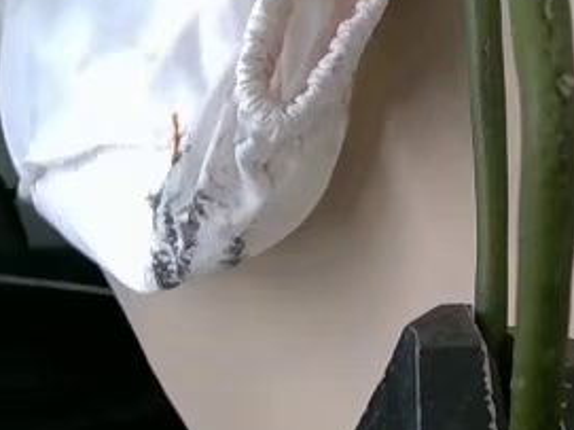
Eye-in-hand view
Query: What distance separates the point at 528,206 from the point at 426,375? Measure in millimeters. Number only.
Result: 19
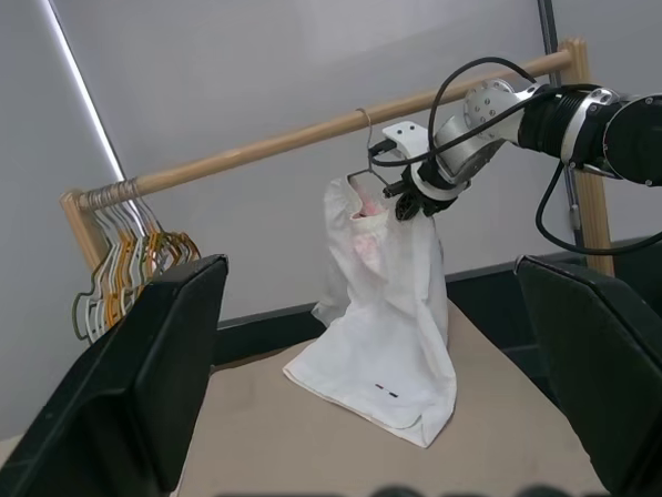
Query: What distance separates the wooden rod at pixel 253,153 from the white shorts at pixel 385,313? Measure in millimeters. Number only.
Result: 308
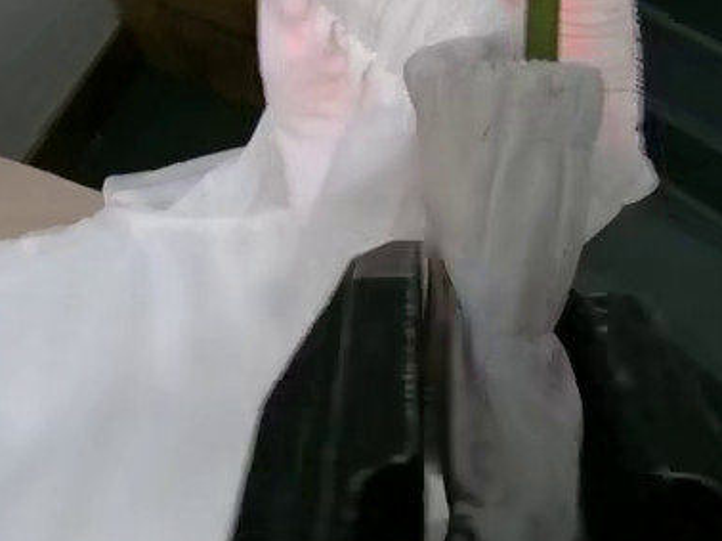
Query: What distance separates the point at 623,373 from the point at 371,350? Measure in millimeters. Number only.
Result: 23
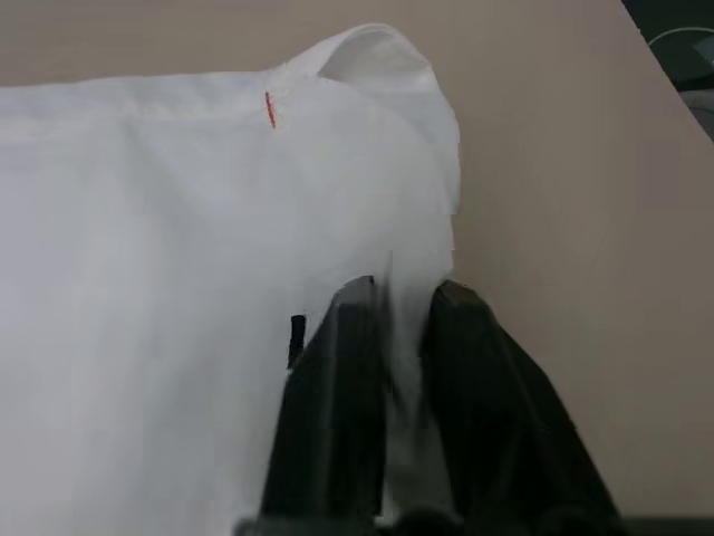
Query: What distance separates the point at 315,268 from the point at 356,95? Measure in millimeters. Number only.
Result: 49
